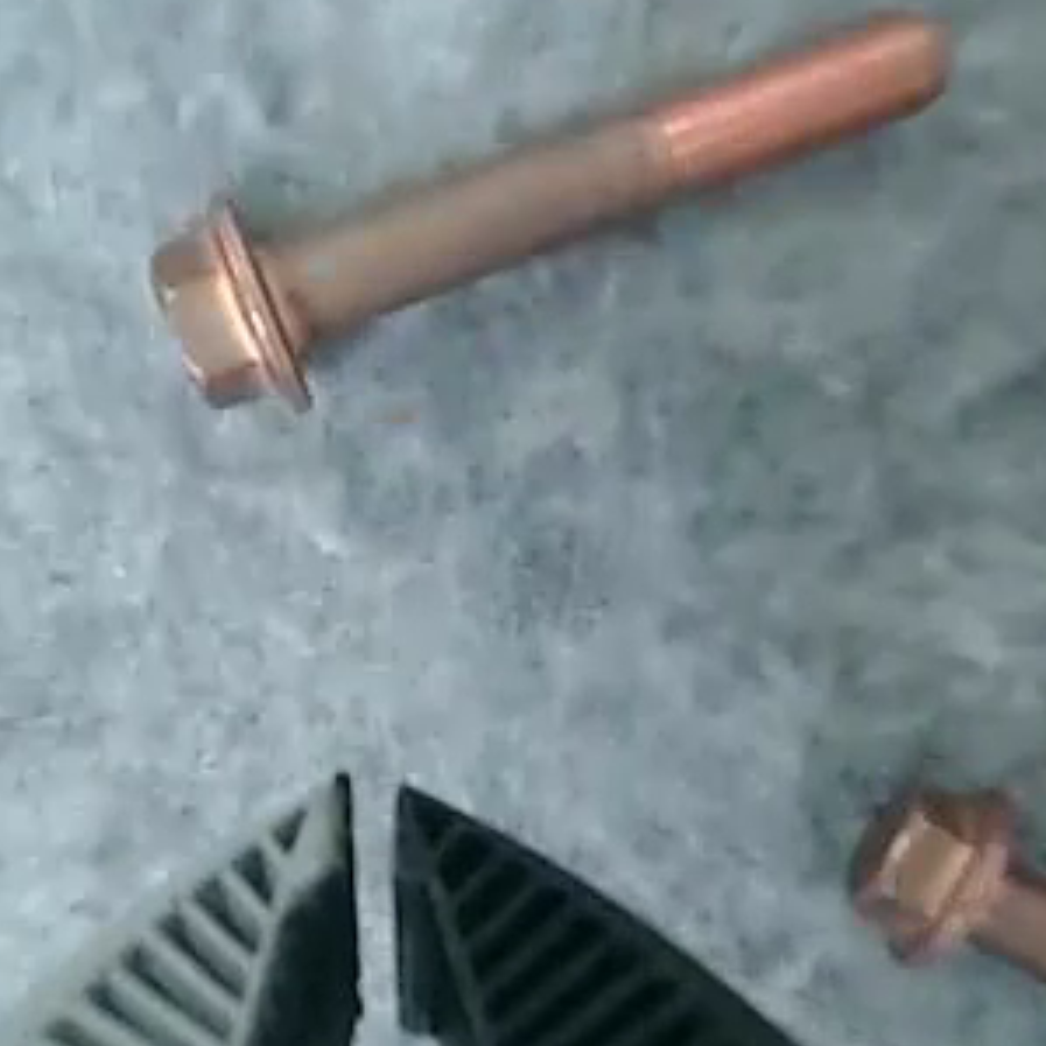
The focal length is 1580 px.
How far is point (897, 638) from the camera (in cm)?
16.0
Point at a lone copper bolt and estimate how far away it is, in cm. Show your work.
Position in the image: (533, 176)
Opposite edges: (182, 342), (822, 35)
Apparent span = √((822 - 182)² + (342 - 35)²) = 710 px
Actual span ≈ 6.3 cm
Distance = focal length × actual span / apparent span = 1580 × 6.3 / 710 = 14.0 cm
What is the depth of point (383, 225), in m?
0.140
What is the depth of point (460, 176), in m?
0.141
